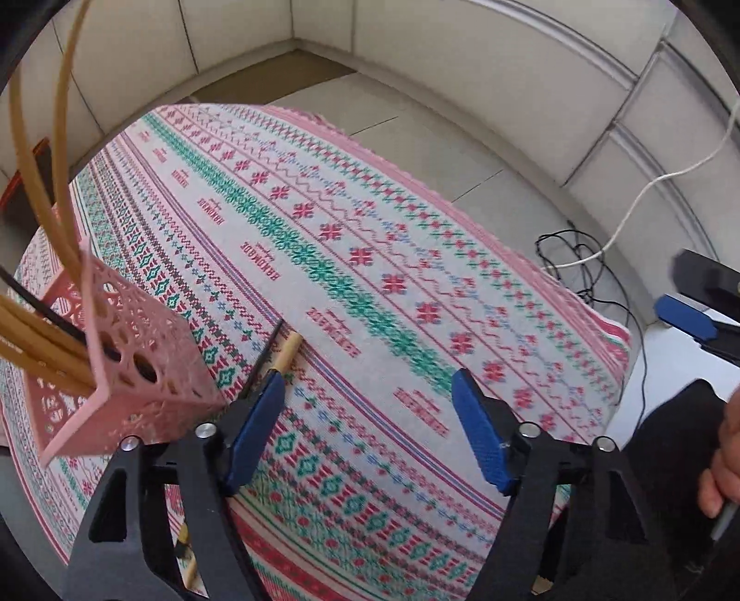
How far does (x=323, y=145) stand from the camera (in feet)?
0.754

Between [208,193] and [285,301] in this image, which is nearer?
[285,301]

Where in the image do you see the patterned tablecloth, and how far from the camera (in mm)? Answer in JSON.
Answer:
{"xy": [370, 277], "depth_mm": 186}

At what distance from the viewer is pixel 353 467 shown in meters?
0.145

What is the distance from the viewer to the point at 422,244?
197mm

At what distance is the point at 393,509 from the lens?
0.136 meters

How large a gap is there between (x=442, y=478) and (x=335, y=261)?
0.511 ft

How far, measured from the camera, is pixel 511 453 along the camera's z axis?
6.5cm

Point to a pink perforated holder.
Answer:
[125, 370]

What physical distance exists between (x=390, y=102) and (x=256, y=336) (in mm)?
800

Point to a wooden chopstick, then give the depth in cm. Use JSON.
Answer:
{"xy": [288, 354], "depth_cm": 16.3}

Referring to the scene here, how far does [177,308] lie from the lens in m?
0.172

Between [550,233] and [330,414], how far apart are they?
2.057ft

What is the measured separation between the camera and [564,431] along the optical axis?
154mm

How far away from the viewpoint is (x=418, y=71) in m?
0.565

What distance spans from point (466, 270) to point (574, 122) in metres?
0.494

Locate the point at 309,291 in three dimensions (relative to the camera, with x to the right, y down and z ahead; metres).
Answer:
(-0.039, -0.007, 0.181)

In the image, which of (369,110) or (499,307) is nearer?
(499,307)

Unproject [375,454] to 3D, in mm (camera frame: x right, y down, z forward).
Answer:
(3, 88, 149)

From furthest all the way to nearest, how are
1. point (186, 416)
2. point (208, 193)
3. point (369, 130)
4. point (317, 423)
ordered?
point (369, 130) → point (208, 193) → point (317, 423) → point (186, 416)
